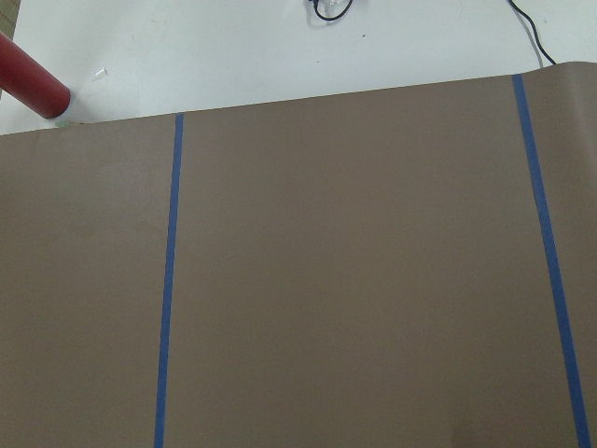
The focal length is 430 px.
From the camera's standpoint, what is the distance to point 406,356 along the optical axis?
1.399 ft

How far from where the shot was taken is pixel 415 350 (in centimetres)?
42.7

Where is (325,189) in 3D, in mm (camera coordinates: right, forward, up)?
(29, 489, 41)

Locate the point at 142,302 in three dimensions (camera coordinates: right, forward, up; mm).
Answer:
(-177, 492, -86)

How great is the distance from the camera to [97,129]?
1.868ft

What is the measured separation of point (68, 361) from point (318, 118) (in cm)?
40.0

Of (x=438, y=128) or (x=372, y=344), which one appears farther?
(x=438, y=128)

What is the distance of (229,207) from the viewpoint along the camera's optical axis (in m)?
0.504

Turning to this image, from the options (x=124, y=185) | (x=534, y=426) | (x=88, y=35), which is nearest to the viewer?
(x=534, y=426)

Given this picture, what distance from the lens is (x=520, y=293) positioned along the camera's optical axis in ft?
1.389

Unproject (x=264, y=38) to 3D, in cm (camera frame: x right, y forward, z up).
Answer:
(-5.5, 68.8, 29.8)

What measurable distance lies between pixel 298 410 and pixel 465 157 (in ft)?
1.042

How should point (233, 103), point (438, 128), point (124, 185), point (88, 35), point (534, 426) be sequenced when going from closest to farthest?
point (534, 426) → point (438, 128) → point (124, 185) → point (233, 103) → point (88, 35)

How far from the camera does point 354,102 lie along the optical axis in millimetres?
513

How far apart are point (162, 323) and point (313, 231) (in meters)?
0.196

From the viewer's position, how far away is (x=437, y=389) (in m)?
0.414

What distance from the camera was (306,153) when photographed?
506 millimetres

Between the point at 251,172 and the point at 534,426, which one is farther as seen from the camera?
the point at 251,172

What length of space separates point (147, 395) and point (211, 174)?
0.840 ft

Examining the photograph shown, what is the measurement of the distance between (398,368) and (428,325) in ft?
0.169

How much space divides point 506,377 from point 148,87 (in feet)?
2.115

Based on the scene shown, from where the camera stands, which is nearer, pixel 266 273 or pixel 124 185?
pixel 266 273

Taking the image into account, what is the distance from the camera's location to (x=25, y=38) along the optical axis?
78.3 centimetres
